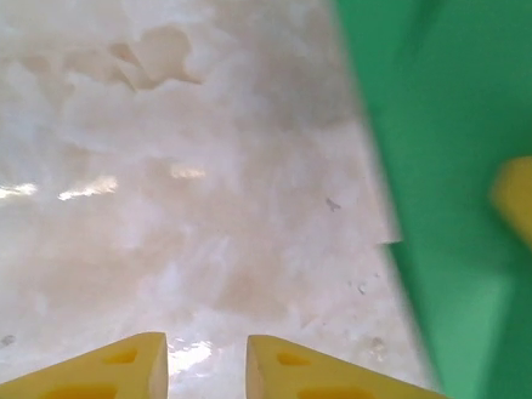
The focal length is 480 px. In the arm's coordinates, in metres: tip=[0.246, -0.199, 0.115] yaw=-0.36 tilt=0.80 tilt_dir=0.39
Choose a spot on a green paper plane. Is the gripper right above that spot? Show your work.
Green paper plane: pixel (456, 130)
Where the gripper would land: (39, 286)
Offset right in the picture ≈ 0.080 m
Offset up in the picture ≈ 0.051 m
Picture right, in the arm's axes = (cos(yaw), sin(yaw)) = (cos(-0.36), sin(-0.36)) = (0.936, -0.352)
Picture up, in the arm's axes = (-sin(yaw), cos(yaw)) = (0.352, 0.936)
Move = offset right × picture right + offset up × picture up = 0.080 × (0.936, -0.352) + 0.051 × (0.352, 0.936) = (0.093, 0.020) m
Target = tip + move = (0.246, -0.199) + (0.093, 0.020) = (0.339, -0.179) m
Distance to move = √(0.093² + 0.020²) = 0.095 m
Lined up (within 0.02 m)? 0.095 ≥ 0.02, so no
